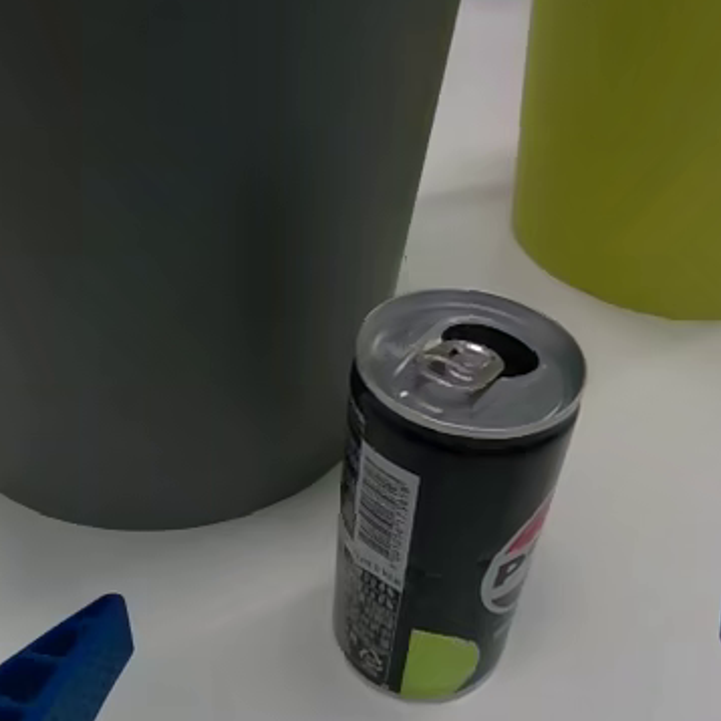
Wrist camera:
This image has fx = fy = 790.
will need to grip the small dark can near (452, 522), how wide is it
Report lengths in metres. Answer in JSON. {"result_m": 0.048}
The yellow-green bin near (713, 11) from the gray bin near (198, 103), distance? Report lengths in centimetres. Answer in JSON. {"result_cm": 22.2}
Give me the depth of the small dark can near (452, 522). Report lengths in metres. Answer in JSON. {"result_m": 0.173}
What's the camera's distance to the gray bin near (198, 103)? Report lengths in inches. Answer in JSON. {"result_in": 6.4}
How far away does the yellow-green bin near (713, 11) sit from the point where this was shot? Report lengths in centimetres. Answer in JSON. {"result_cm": 29.8}
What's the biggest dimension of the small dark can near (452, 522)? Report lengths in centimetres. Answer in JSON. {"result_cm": 11.4}
